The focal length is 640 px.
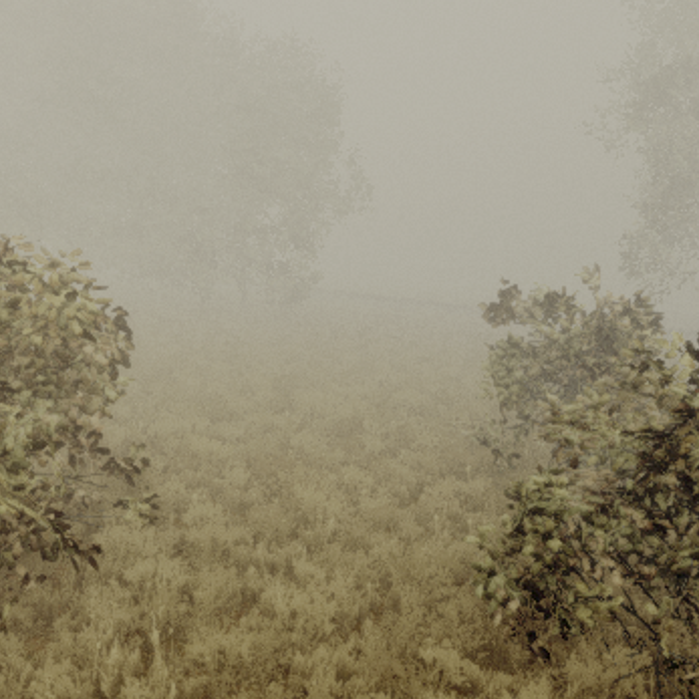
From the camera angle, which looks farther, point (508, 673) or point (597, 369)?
point (597, 369)

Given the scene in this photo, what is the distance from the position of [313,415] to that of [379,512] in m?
5.62

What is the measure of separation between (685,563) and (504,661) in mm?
2112

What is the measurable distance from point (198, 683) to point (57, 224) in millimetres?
30532

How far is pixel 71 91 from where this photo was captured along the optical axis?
79.6 feet

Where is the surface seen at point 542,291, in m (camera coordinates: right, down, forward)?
(3.20, -0.98, 11.27)

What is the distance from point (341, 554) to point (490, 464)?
4.48 meters

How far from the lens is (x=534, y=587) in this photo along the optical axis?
20.1ft

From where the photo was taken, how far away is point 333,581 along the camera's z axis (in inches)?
254

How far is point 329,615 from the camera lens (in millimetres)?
6490

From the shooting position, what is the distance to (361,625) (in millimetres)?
6729

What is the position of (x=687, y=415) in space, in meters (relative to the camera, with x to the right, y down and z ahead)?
(2.74, 0.55, 5.58)

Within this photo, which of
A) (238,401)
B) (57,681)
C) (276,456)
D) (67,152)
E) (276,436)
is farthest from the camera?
(67,152)

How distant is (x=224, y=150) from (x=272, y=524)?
20.9 m

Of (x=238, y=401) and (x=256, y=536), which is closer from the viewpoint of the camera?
(x=256, y=536)

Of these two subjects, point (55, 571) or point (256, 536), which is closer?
point (55, 571)

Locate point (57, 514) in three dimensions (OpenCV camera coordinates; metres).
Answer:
(-2.74, 1.54, 5.75)

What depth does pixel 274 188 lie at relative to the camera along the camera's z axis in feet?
88.2

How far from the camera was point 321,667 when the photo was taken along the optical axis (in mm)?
5489

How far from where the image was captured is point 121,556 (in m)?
6.68

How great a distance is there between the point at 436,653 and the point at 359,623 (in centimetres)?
119

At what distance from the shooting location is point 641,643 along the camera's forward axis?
6789 mm

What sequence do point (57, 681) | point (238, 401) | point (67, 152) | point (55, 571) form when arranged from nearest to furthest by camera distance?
point (57, 681) < point (55, 571) < point (238, 401) < point (67, 152)
